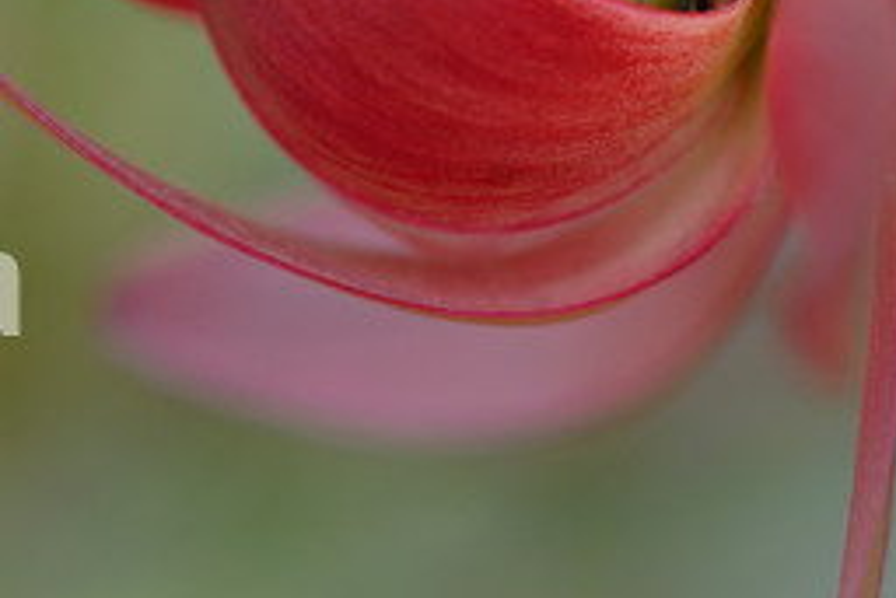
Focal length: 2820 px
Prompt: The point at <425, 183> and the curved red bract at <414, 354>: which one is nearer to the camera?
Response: The point at <425, 183> is the nearer one.

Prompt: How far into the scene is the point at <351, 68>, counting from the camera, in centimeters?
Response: 16.3 centimeters, roughly.

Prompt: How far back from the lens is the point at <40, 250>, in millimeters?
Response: About 310 millimeters.

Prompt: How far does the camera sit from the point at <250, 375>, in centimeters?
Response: It's 22.9 centimeters away.

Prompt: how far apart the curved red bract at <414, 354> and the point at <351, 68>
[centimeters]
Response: approx 7.0 centimeters

